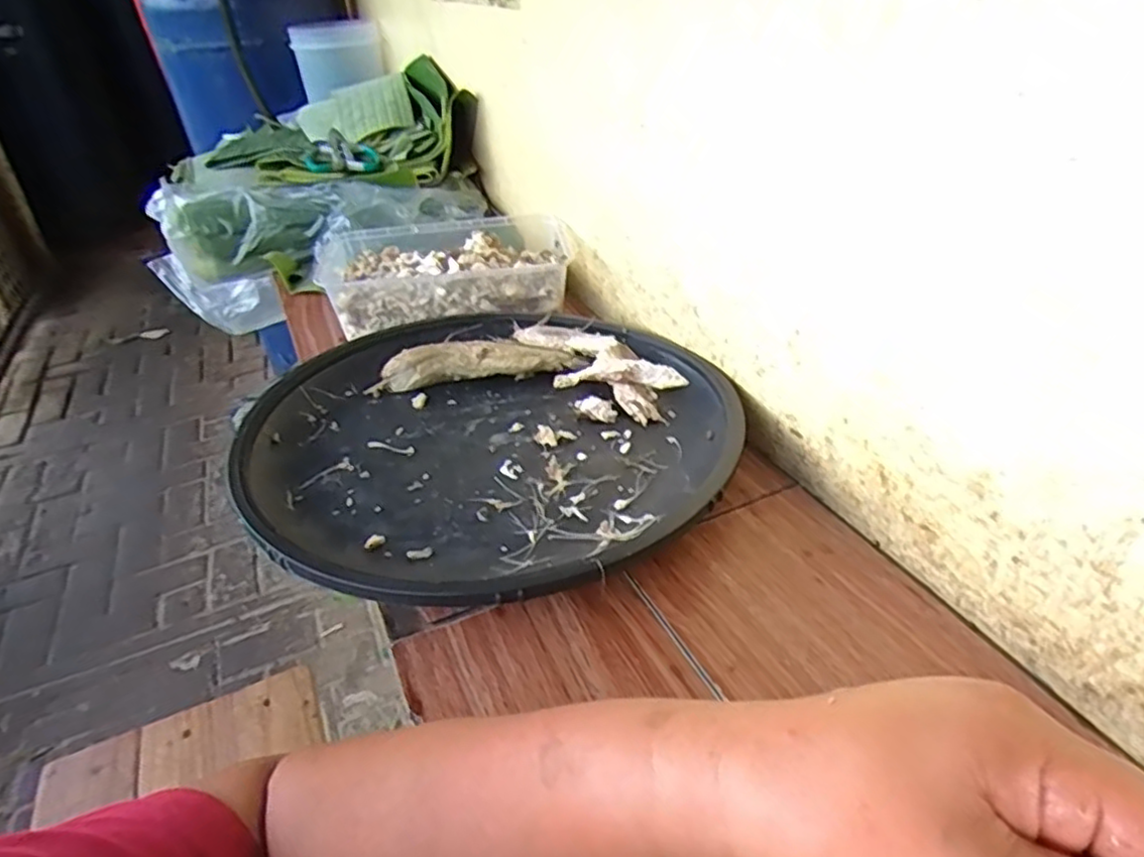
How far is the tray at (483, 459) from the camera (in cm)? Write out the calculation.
Edges: (232, 494), (747, 420)
Physical size: about 41.6 cm
Size in pixels = sqrt((747 - 232)^2 + (494 - 420)^2) = 520 px
Focal length: about 690 px
Depth = focal length * physical size / size in pixels = 690 * 41.6 / 520 = 55.2 cm
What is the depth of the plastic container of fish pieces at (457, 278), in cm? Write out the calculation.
Edges: (318, 286), (569, 253)
Physical size: about 28.2 cm
Size in pixels = sqrt((569 - 318)^2 + (286 - 253)^2) = 253 px
Depth = focal length * physical size / size in pixels = 690 * 28.2 / 253 = 76.9 cm
